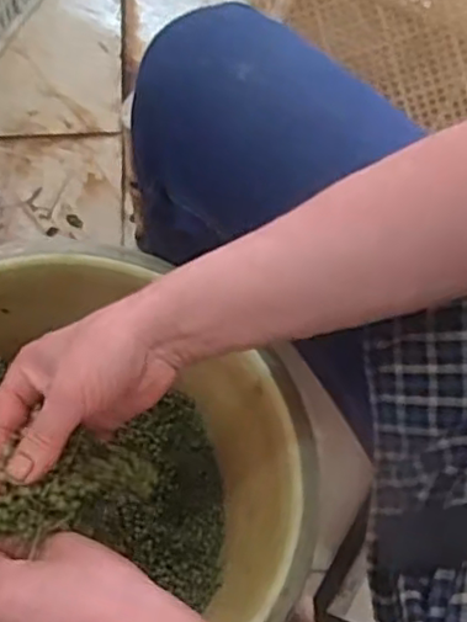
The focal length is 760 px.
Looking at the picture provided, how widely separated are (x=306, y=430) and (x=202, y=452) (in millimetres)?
145

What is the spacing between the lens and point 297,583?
52.8 centimetres

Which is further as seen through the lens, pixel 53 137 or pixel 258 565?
pixel 53 137

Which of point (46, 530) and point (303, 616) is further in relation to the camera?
point (303, 616)

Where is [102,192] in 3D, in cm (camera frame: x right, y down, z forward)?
(-18.2, -16.0, 106.3)

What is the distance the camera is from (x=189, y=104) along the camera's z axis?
486 mm

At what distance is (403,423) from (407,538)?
0.288 ft

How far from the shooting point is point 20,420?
42.6 cm

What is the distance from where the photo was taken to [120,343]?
1.317ft

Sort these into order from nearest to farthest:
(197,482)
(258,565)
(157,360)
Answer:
(157,360) → (258,565) → (197,482)

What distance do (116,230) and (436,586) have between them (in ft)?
2.418

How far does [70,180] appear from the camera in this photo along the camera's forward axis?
1.066 m

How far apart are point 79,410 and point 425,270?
0.631ft

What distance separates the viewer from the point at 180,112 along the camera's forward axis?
490 mm

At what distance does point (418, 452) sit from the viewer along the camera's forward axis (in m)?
0.473

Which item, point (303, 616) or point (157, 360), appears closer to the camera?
point (157, 360)

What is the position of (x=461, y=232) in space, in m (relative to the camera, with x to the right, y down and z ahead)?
(0.109, -0.036, 0.396)

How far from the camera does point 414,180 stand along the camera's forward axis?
1.289 feet

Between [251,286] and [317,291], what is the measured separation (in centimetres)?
3.4

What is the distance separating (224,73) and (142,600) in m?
0.310

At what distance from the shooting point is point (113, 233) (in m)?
1.034

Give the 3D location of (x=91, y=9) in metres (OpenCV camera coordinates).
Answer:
(-0.222, -0.457, 1.218)

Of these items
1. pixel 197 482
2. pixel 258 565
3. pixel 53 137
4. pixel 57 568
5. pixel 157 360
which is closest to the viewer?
pixel 57 568
